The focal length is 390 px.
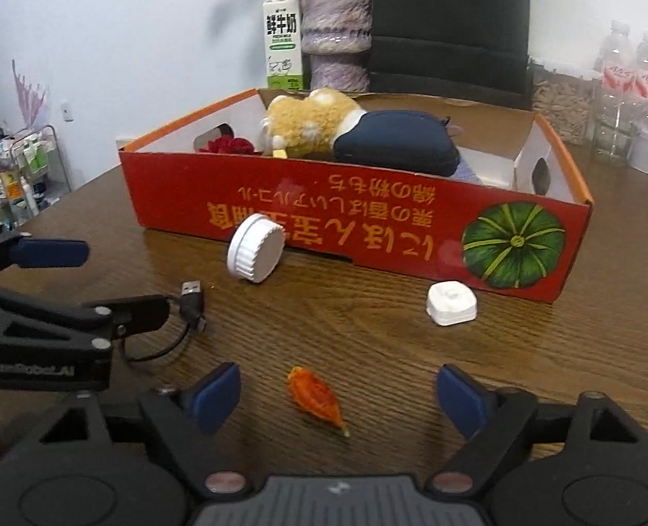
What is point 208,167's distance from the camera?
0.799 feet

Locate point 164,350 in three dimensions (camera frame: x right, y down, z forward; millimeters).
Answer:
(-88, 47, 196)

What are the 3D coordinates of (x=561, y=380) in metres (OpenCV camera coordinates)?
(0.123, 0.060, 0.166)

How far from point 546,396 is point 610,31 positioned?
0.656 metres

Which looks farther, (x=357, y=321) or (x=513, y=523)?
(x=357, y=321)

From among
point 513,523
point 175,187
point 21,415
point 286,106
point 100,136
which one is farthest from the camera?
point 100,136

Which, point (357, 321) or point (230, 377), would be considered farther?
point (357, 321)

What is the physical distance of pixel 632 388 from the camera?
6.02 inches

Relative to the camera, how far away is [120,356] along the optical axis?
0.195m

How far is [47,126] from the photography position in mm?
1385

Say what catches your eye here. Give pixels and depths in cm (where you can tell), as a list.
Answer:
- navy zip pouch [393,150]: 20.4 cm
- red fabric rose [230,145]
- tan plush toy [312,122]: 34.6 cm
- brown wooden desk [626,344]: 17.8 cm

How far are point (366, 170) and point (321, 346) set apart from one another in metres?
0.096

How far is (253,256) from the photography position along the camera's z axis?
0.219 meters

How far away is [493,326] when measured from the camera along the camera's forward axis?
7.93 inches

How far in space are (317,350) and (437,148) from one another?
0.126 meters

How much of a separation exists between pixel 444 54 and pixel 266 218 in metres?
0.472

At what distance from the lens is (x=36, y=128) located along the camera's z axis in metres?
1.478

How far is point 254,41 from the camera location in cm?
78.5
